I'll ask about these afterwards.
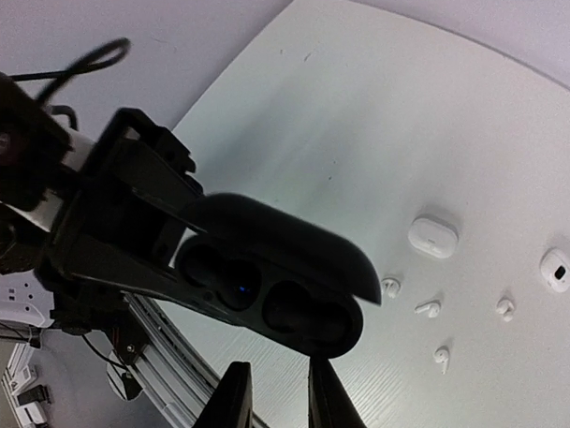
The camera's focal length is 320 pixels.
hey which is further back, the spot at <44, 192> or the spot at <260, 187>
the spot at <260, 187>

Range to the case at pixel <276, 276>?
90 millimetres

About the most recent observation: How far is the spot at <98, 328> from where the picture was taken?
462 millimetres

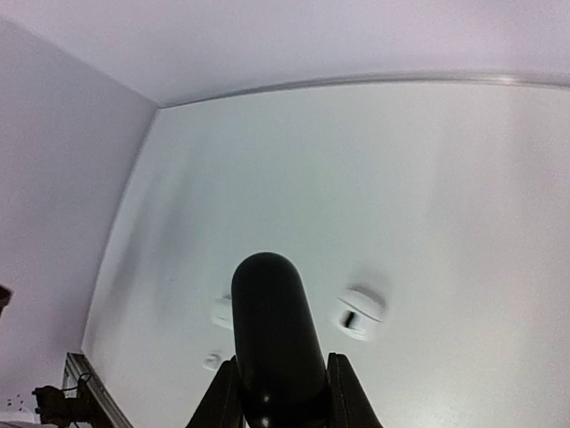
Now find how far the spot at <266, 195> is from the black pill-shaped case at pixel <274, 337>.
386 millimetres

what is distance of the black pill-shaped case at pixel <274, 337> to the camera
80 millimetres

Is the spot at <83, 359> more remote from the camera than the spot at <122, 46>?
yes

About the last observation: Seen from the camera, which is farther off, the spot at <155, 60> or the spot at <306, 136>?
the spot at <155, 60>

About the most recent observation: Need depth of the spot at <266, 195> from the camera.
461 millimetres

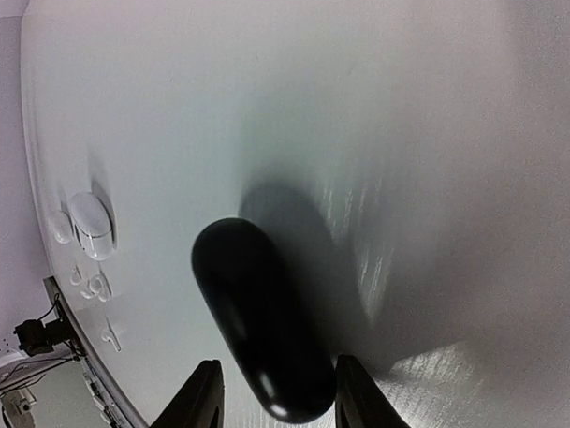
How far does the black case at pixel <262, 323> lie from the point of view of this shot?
83 millimetres

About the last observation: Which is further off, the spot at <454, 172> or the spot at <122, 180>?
the spot at <122, 180>

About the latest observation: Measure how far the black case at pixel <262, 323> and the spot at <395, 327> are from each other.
37 millimetres

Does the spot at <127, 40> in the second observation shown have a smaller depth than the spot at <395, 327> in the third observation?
no

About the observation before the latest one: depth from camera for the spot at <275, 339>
80 millimetres

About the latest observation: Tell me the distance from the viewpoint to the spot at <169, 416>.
62 millimetres

